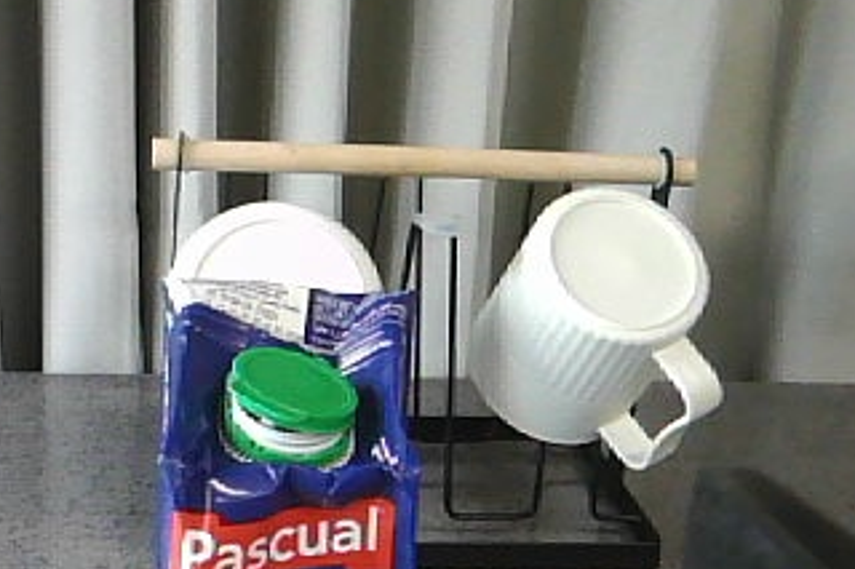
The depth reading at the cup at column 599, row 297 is 0.531 m.
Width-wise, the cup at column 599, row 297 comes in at 0.098 m.
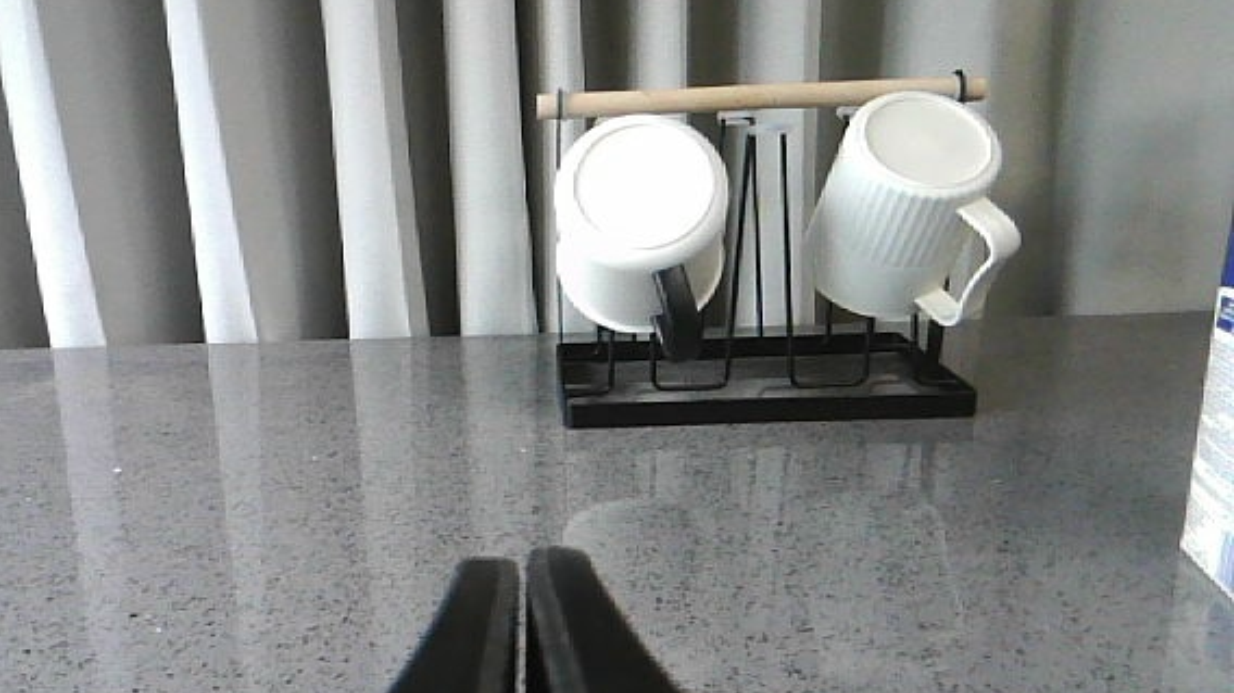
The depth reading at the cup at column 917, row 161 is 0.532 m.
